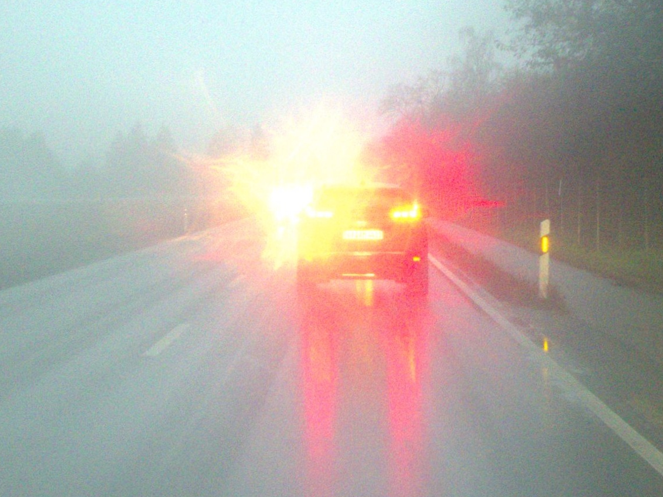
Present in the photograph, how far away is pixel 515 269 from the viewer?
27.0 m

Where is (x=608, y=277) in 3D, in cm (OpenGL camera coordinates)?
(373, -39, -2691)

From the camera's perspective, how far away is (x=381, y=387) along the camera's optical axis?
83.5ft

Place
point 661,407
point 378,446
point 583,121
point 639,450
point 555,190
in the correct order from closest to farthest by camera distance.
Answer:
1. point 639,450
2. point 661,407
3. point 378,446
4. point 555,190
5. point 583,121

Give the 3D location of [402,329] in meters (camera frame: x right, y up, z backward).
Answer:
(0.91, -1.02, -25.57)

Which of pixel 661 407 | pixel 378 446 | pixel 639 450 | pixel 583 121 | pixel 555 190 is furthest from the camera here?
pixel 583 121

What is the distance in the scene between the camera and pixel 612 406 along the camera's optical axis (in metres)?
13.7

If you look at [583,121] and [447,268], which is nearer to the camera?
[447,268]

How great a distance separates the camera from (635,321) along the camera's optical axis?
42.7 feet

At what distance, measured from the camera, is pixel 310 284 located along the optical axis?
2556 cm

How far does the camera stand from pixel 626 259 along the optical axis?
87.9ft

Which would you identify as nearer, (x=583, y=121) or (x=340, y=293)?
(x=340, y=293)

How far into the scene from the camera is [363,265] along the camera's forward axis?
2550 centimetres

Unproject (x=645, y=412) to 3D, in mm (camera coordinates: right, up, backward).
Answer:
(2134, -1112, -13639)

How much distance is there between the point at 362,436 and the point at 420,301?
185cm

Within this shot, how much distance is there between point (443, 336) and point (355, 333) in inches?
44.0

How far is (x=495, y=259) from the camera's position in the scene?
25549mm

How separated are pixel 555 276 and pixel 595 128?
3336cm

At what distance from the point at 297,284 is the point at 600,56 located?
10.9 metres

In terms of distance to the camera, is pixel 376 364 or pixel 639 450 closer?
pixel 639 450

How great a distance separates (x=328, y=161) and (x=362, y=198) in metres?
0.63

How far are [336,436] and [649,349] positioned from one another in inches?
510

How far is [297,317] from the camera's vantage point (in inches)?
1006
